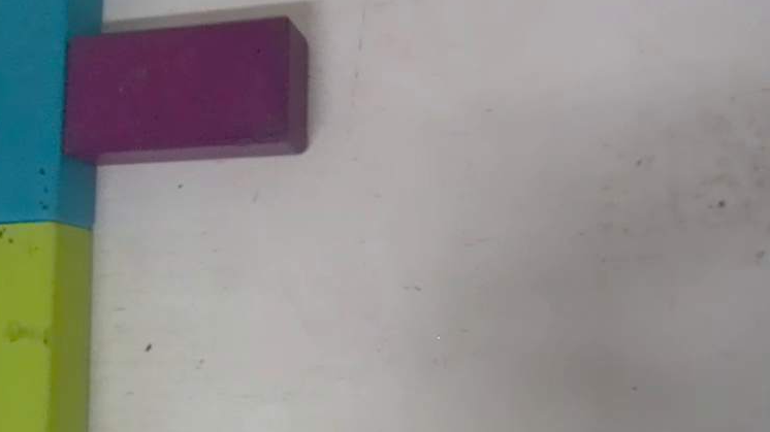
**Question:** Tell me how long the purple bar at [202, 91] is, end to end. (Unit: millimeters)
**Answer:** 62 mm

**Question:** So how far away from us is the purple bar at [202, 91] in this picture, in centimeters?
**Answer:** 16.7 cm

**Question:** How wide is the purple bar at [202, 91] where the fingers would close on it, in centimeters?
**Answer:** 3.0 cm

